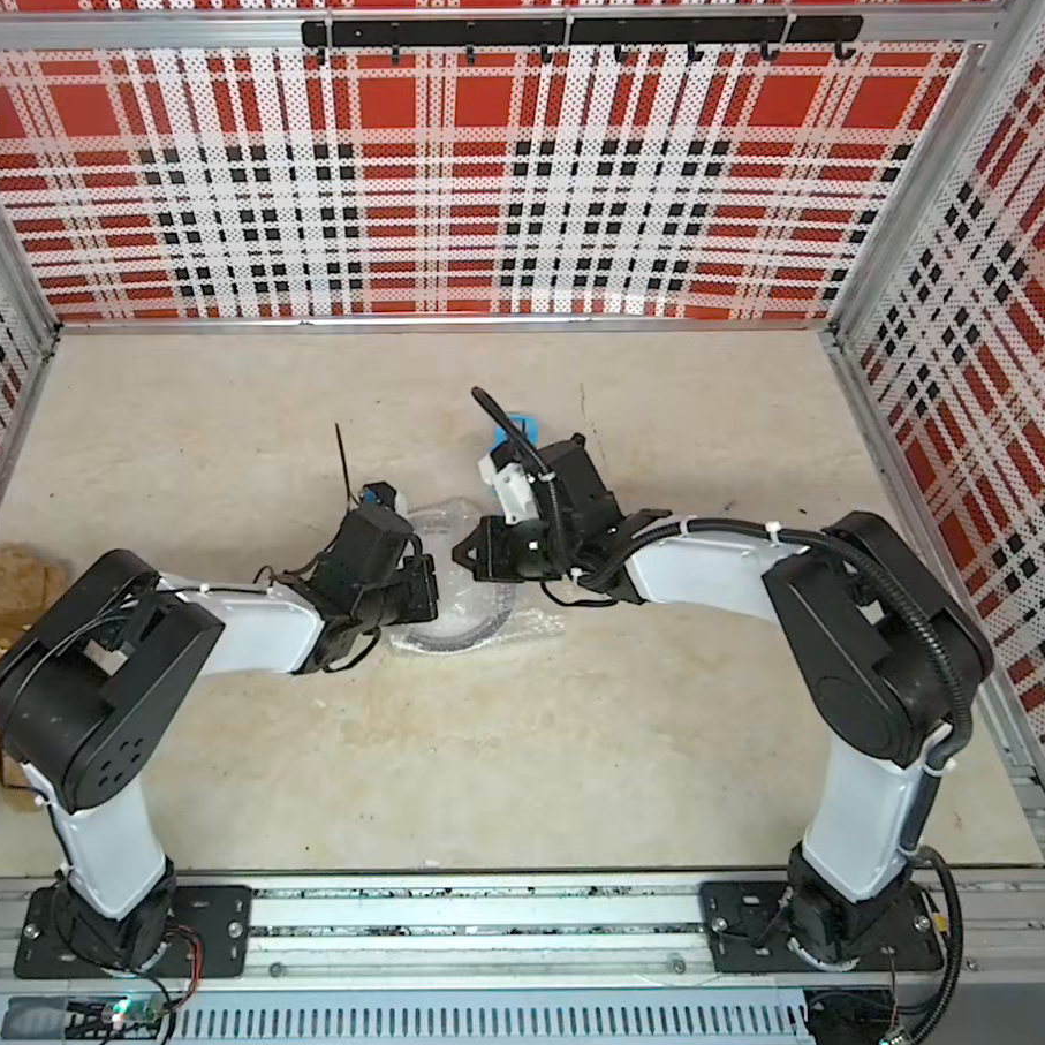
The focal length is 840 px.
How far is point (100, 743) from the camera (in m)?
0.467
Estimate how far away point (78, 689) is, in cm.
48.9
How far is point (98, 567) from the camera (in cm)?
53.2
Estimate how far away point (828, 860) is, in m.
0.637
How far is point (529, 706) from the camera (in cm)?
88.5
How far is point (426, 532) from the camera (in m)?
0.988
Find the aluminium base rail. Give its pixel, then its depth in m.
(433, 964), 0.747 m
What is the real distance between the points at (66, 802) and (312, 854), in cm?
38.6
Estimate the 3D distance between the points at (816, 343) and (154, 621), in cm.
103.7
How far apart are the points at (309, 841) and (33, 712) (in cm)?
41.9
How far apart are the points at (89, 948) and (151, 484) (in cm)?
51.9
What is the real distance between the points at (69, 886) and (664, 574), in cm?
51.8
